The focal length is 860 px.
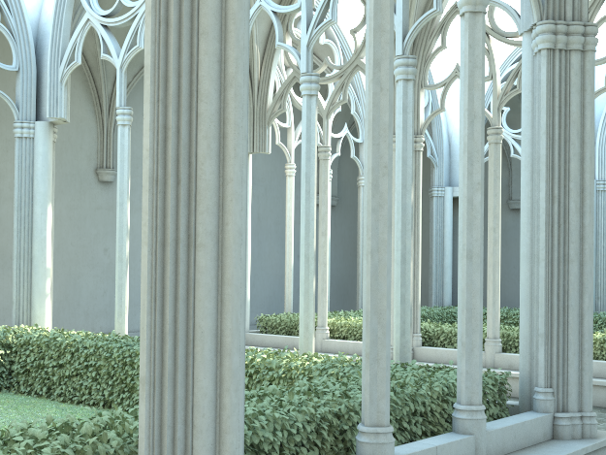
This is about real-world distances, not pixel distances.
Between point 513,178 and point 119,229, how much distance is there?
1737 centimetres

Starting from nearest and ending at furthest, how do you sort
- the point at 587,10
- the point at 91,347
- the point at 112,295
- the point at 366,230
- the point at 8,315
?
the point at 366,230
the point at 587,10
the point at 91,347
the point at 8,315
the point at 112,295

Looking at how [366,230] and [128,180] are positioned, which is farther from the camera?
[128,180]

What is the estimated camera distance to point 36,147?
13167 millimetres

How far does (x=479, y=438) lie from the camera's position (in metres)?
6.55

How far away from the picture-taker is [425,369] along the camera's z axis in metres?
8.23

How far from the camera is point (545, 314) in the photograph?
7.72 meters

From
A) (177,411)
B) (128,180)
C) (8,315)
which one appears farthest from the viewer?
(8,315)

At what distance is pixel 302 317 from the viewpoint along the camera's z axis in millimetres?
9766

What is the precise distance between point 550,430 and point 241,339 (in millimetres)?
4359

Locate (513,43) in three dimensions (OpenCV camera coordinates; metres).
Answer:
(3.20, -2.80, 13.39)

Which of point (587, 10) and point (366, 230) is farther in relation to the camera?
point (587, 10)

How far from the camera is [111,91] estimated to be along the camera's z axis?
63.9ft

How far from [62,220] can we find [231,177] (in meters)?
15.3

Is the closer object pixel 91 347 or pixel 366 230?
pixel 366 230

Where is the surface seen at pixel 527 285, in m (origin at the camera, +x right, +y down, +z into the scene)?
(2.08, 0.54, 8.04)

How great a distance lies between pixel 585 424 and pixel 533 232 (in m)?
1.77

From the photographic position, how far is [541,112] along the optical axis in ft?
25.7

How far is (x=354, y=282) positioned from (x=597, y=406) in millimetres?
15436

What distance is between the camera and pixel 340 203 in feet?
87.4

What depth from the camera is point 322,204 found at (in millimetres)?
15514

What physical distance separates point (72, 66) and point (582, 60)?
771cm

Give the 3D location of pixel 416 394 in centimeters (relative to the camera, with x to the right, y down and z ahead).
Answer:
(89, 131, 674)
